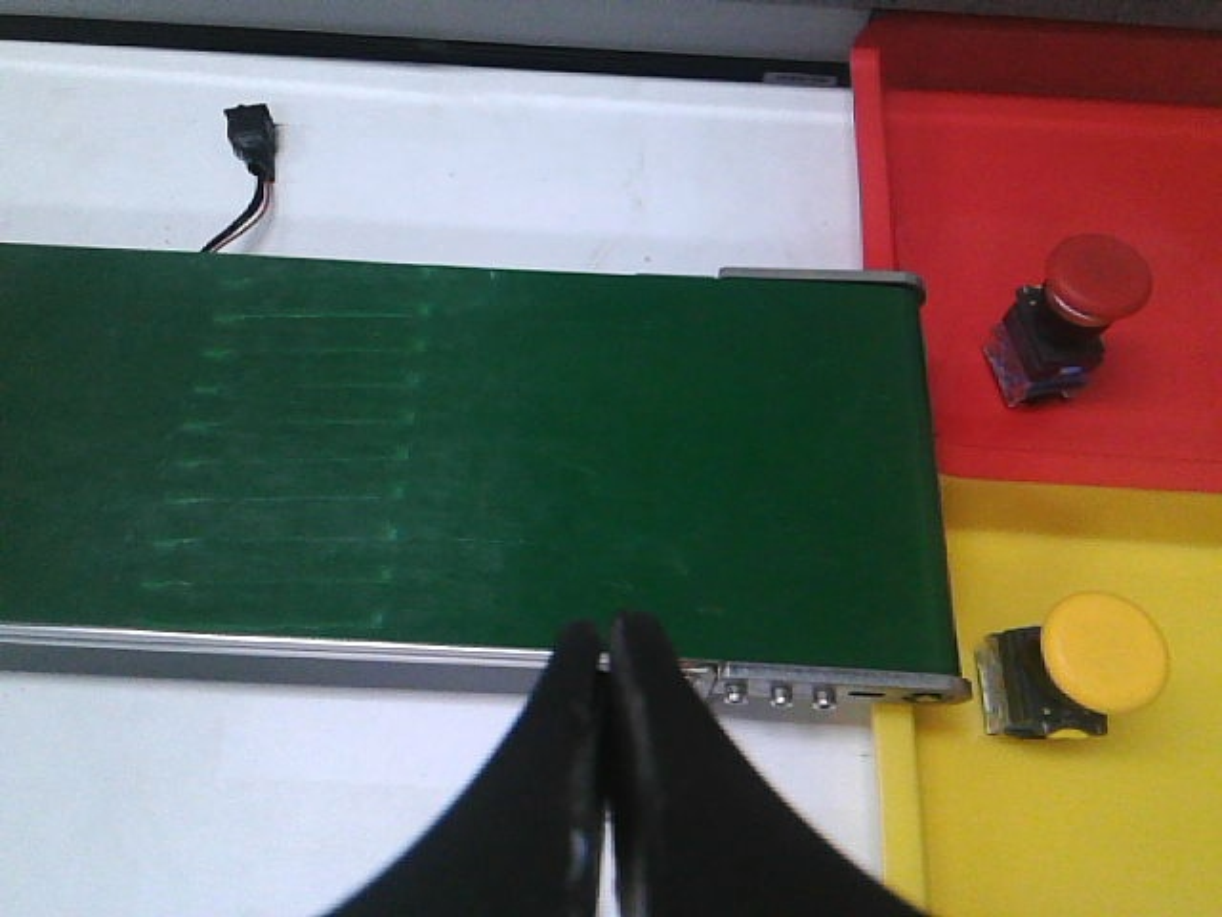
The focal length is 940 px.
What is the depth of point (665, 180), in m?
0.47
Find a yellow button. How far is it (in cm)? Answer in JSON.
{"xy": [1104, 650], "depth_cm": 29.5}
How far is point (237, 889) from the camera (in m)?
0.33
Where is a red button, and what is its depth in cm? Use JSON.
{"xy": [1100, 281], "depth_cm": 35.5}
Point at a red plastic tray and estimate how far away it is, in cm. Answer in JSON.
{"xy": [1012, 134], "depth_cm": 48.7}
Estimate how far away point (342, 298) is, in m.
0.36
